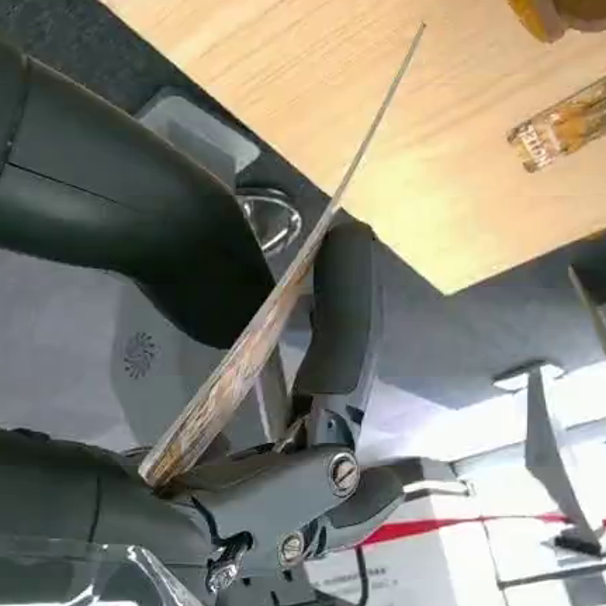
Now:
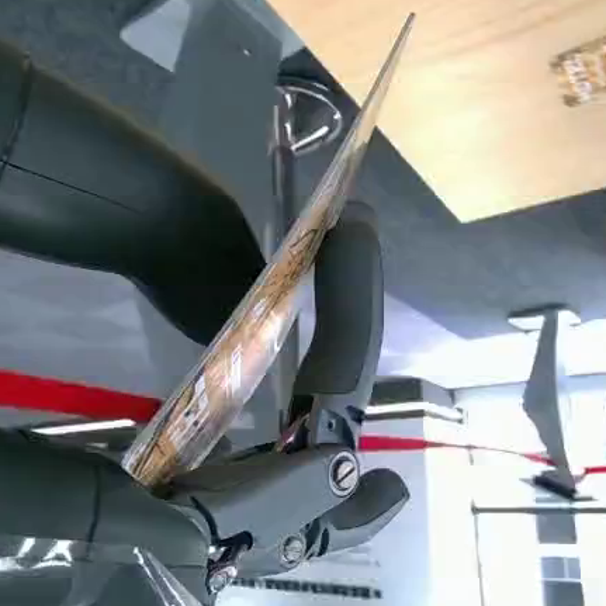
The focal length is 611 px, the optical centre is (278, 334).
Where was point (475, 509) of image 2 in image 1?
[502, 583]
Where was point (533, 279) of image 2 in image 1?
[511, 340]
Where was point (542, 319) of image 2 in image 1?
[526, 377]
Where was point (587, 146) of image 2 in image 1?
[550, 206]
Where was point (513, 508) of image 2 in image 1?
[540, 575]
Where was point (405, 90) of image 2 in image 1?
[374, 180]
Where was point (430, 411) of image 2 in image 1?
[435, 488]
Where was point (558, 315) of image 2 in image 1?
[541, 370]
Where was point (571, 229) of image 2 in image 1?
[537, 289]
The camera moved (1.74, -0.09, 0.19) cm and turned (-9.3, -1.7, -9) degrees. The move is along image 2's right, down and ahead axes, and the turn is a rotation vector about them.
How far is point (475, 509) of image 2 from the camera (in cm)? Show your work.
Match in image 1: (502, 583)
Lens distortion: small
With the camera's turn undone = (502, 583) rotated by (9.3, 1.7, 9) degrees = (477, 507)
Disparity in x = 477 - 475 = 2 px, too small to triangulate
Estimated depth ~ 561.5 cm
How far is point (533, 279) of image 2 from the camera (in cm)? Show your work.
Match in image 1: (511, 340)
Lens distortion: small
With the camera's turn undone = (511, 340) rotated by (9.3, 1.7, 9) degrees = (538, 279)
Disparity in x = 538 - 533 = 5 px, too small to triangulate
Estimated depth ~ 300.7 cm
